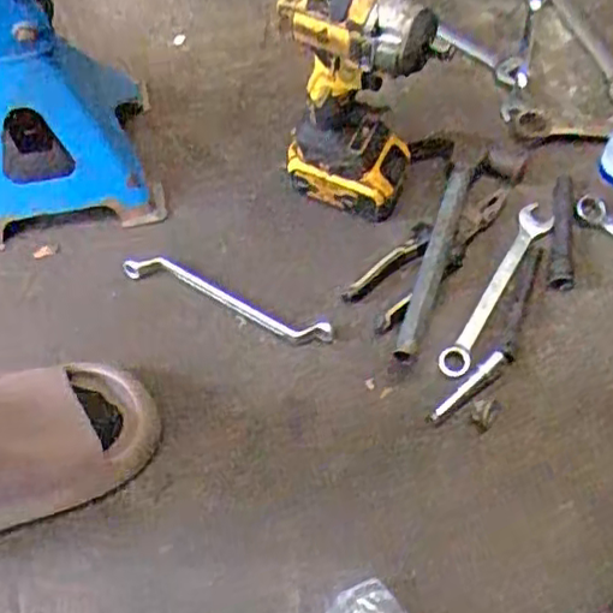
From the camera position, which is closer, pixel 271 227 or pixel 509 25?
pixel 271 227

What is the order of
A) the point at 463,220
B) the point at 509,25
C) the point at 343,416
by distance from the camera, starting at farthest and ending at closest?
1. the point at 509,25
2. the point at 463,220
3. the point at 343,416

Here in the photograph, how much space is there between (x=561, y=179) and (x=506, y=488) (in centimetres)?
34.3

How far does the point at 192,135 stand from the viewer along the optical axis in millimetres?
869

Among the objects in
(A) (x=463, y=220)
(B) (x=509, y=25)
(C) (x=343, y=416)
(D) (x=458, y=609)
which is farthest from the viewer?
(B) (x=509, y=25)

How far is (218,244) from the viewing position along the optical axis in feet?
2.622

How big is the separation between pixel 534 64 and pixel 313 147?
13.60 inches

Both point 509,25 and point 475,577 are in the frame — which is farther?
point 509,25

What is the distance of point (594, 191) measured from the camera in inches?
31.57

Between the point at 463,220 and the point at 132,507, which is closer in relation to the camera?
the point at 132,507

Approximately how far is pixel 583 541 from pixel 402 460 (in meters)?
0.167

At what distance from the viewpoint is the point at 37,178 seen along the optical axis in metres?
0.799

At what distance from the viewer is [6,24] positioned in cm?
58.6

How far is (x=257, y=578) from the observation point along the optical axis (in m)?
0.625

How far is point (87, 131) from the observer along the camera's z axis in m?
0.779

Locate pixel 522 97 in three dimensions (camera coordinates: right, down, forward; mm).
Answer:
(259, -251, 912)

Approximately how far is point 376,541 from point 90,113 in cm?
48.2

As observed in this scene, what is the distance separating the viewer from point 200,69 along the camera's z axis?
833 mm

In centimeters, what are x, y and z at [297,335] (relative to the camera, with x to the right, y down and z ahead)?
(-0.8, 2.7, 70.9)

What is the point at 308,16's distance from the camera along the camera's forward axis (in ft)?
1.973

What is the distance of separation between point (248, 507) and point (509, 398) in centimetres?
25.2

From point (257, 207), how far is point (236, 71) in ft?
0.567

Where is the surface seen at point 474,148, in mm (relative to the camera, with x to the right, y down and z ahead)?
(179, -168, 810)
